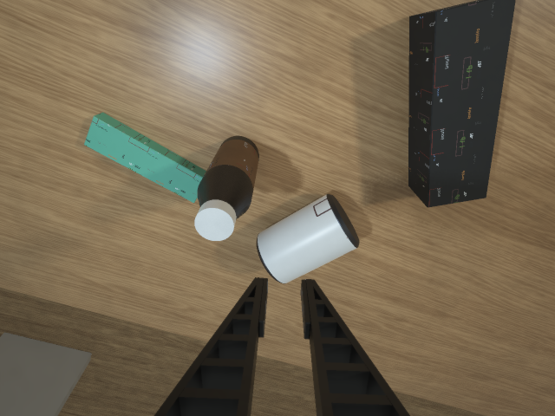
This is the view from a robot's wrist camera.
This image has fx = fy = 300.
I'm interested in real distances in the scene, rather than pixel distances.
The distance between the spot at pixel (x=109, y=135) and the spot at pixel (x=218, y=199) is 18.4 cm.
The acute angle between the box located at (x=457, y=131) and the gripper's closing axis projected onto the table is 77°.
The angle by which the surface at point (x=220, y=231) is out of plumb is 90°.
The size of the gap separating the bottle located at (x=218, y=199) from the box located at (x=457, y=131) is 17.6 cm.
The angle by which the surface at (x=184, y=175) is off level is 0°.
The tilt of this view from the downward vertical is 29°.
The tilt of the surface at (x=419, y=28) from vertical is 0°.
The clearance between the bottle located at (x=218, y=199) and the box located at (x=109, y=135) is 1.9 cm.
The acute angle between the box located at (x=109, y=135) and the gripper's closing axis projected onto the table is 32°.
